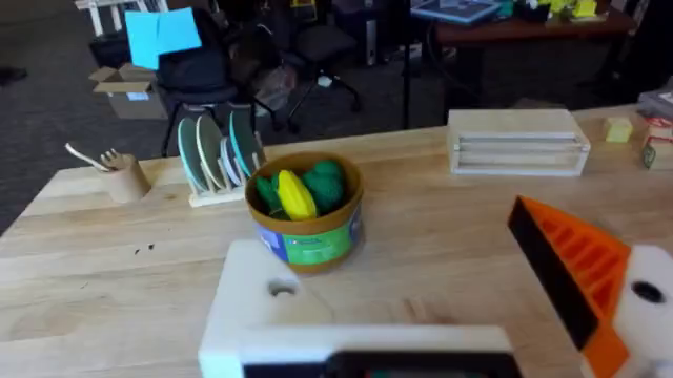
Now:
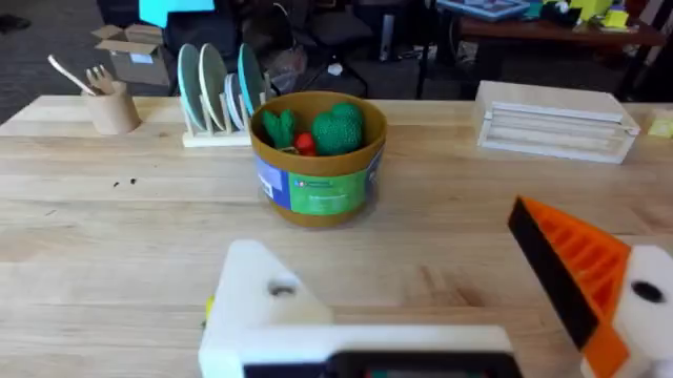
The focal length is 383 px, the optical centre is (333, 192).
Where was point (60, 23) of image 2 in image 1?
[55, 68]
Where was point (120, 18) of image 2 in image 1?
[112, 59]
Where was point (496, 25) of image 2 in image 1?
[471, 30]
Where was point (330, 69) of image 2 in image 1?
[320, 82]
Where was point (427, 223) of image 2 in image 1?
[409, 256]
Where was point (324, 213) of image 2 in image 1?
[316, 262]
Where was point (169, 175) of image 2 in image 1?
[181, 237]
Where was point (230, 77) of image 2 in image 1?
[225, 141]
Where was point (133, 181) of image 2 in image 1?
[150, 246]
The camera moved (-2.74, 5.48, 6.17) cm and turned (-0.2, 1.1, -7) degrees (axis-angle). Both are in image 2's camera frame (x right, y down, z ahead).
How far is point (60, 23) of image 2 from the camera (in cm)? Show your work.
In image 1: (55, 68)
Lens distortion: small
Without the rotation = (55, 68) rotated by (0.2, -1.1, 7) degrees = (61, 31)
Shift in y = 31 − 23 = 8 px, too small to triangulate
Depth ≈ 395.3 cm
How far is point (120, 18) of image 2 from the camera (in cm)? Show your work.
In image 1: (112, 59)
Lens distortion: small
Without the rotation = (112, 59) rotated by (0.2, -1.1, 7) degrees = (120, 29)
Shift in y = 29 − 18 = 11 px
Pixels from centre = 29 − 192 = -163 px
Depth = (focal length × move down − pixels from centre × move ahead) / shift = (383 × 5.48 − (-163) × 6.17) / 11 = (2098.84 − (-1005.71)) / 11 = 3104.55 / 11 = 282.2 cm
